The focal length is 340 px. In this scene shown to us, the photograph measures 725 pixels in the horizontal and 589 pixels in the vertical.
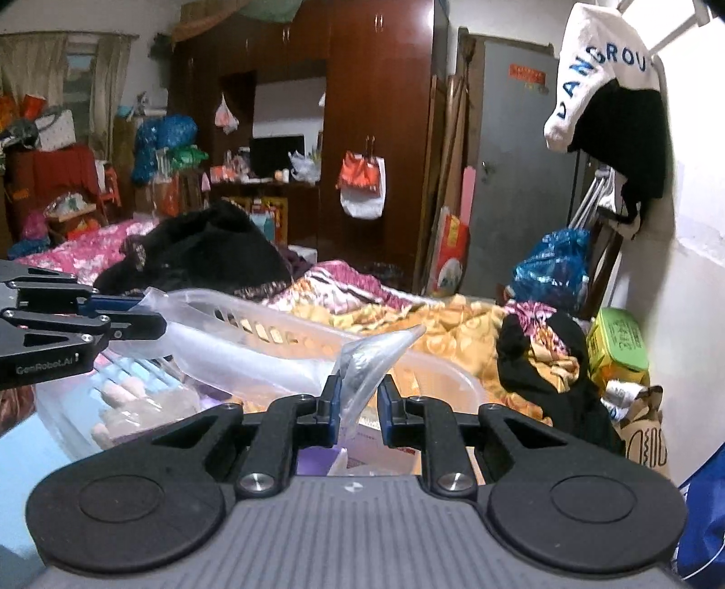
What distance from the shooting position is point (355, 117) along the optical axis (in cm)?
210.2

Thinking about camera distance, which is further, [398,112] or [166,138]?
[166,138]

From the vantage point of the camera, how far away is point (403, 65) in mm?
1832

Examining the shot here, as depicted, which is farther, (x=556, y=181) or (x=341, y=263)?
(x=556, y=181)

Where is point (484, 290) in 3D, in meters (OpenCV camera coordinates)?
(0.962, -0.106, 2.466)

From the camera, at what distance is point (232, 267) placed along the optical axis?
1.18 meters

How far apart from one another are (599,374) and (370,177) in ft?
6.00

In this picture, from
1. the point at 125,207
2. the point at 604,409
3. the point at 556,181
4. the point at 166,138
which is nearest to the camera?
the point at 604,409

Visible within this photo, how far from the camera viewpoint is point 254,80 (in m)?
2.51

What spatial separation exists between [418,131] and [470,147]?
49.5cm

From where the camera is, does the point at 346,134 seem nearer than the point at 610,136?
No

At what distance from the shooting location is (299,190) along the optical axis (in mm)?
2483

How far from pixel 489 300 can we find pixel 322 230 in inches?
53.73

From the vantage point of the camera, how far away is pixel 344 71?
1986 mm

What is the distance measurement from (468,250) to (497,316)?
4.994 feet

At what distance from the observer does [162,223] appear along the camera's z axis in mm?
1314

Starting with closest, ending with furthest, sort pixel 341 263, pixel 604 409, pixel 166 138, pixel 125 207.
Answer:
pixel 604 409, pixel 341 263, pixel 166 138, pixel 125 207

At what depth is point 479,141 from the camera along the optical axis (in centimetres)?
211.6

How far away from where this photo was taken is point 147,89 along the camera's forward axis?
8.250ft

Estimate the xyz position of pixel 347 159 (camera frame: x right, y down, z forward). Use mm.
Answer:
(-75, -996, 2194)

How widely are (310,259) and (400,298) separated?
4.361ft

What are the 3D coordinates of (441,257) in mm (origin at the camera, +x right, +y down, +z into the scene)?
(597, -335, 2378)

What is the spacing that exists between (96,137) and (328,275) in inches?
121.71
